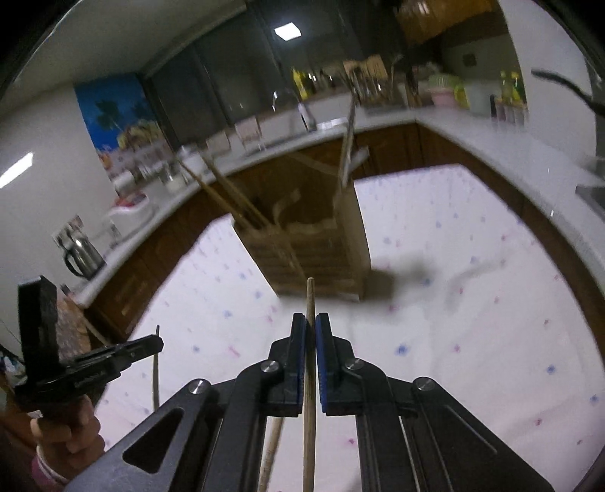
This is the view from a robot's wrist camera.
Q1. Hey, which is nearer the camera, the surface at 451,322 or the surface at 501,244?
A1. surface at 451,322

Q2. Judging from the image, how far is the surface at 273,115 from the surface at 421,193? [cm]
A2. 153.1

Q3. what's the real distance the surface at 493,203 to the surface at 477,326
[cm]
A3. 26.5

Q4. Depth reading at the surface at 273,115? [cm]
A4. 152.6

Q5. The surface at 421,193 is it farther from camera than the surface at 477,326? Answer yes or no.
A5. yes

